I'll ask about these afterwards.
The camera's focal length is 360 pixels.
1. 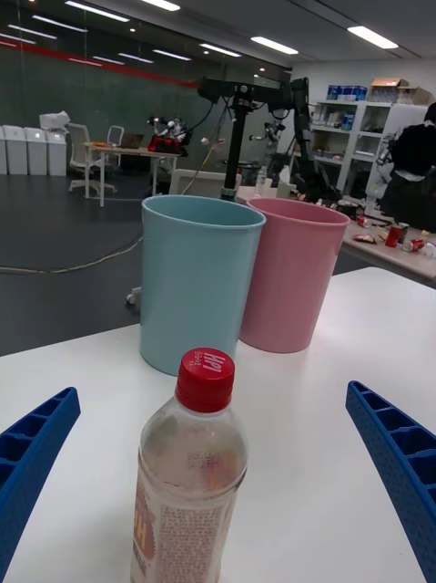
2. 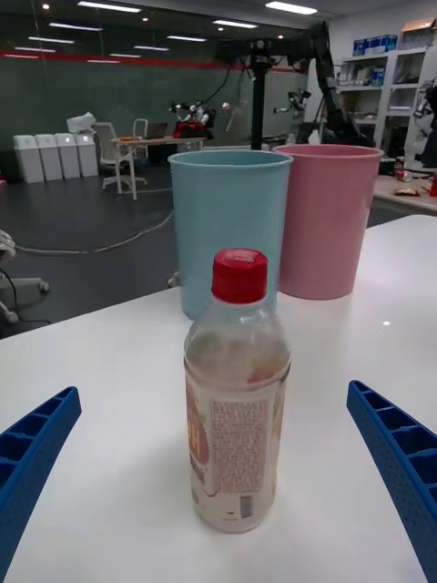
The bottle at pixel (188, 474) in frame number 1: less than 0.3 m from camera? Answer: yes
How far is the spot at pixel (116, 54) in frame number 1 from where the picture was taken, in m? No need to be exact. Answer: 6.2 m
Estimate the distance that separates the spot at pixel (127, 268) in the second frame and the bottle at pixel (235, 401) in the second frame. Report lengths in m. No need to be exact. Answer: 2.9 m
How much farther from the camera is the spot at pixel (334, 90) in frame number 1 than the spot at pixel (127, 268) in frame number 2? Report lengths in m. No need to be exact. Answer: 4.1 m
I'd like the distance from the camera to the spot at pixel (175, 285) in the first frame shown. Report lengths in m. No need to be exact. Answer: 0.4 m
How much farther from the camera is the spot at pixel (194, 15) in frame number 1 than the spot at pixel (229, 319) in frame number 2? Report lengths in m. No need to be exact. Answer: 6.2 m
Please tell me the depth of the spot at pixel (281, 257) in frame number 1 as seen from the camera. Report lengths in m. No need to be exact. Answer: 0.5 m
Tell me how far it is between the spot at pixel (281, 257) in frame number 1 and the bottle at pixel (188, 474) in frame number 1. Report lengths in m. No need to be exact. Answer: 0.4 m
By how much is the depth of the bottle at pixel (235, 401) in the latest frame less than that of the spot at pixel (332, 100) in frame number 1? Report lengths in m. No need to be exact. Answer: 6.9 m
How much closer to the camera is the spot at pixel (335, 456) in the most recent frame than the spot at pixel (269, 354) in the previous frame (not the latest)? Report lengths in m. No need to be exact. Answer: 0.3 m
